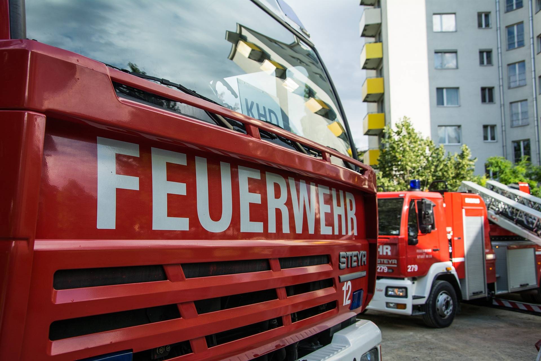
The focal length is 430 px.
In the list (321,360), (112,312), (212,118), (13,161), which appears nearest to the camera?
(13,161)

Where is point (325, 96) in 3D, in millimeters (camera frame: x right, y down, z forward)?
(404, -616, 3111)

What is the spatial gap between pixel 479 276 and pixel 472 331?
1.31 m

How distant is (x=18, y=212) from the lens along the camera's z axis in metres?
1.07

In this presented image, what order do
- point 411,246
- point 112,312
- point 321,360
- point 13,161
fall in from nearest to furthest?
point 13,161, point 112,312, point 321,360, point 411,246

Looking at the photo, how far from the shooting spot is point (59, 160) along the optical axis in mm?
1202

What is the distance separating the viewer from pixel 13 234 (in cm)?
106

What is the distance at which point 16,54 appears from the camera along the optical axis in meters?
1.11

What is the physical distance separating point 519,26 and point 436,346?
81.9 ft

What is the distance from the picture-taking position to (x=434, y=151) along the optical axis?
18.2 meters

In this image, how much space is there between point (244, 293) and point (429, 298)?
6030 millimetres

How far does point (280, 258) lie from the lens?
2.06m

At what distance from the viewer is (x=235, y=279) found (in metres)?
1.74

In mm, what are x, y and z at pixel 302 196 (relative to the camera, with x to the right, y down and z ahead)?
(170, 82, 2242)

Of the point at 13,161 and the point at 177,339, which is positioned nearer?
the point at 13,161

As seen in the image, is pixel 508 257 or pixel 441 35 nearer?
pixel 508 257

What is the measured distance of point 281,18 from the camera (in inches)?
113

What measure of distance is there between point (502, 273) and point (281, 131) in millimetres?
8160

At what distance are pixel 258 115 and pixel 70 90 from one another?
1158mm

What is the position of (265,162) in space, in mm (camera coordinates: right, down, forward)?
(-21, -81, 1953)

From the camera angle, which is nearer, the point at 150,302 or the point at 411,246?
the point at 150,302

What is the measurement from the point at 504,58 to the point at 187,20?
90.9 feet

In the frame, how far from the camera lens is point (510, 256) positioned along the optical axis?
8594 millimetres
